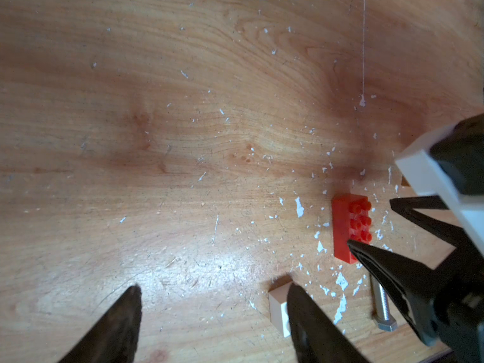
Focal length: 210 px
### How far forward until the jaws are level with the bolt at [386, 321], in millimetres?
Around 95 mm forward.

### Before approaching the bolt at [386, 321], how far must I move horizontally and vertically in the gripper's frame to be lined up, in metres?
The gripper should go 0.216 m to the right and 0.182 m down.

